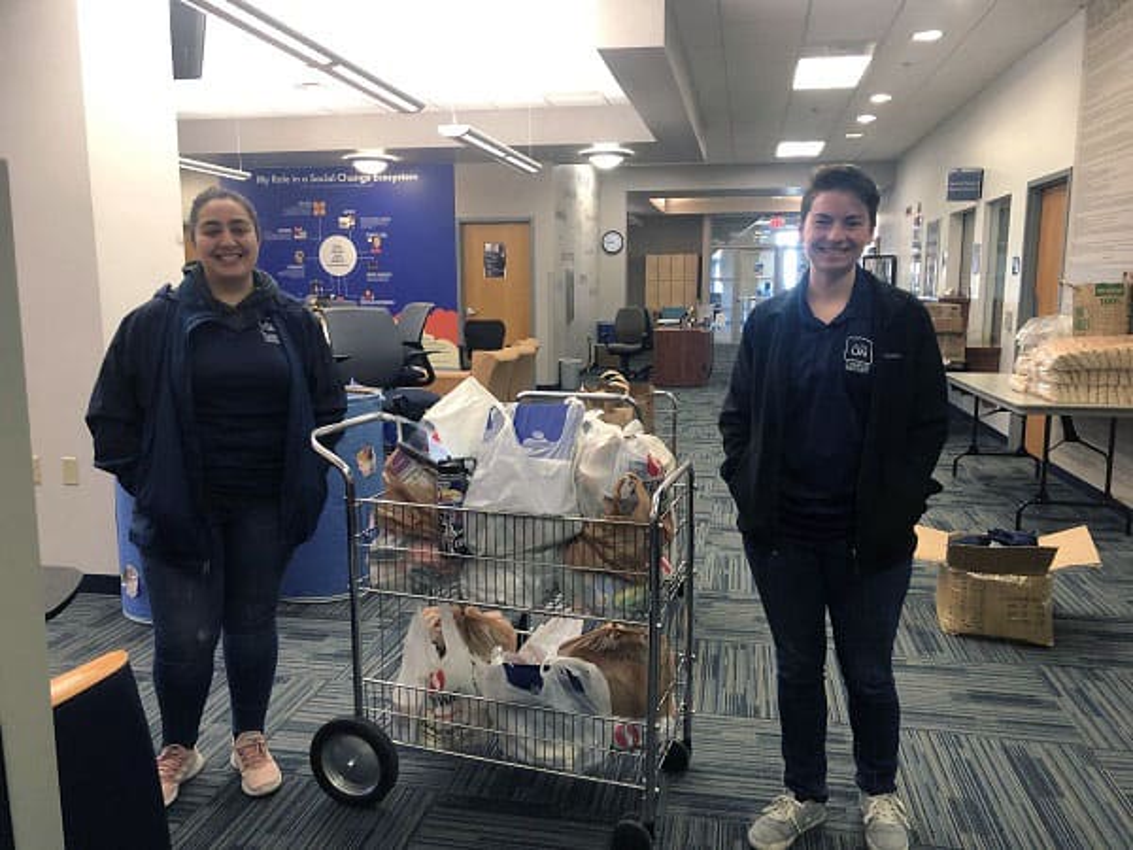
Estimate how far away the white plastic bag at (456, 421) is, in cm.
220.3
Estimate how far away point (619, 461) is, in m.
2.025
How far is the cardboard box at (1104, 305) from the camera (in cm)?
472.7
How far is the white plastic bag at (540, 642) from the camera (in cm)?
230.1
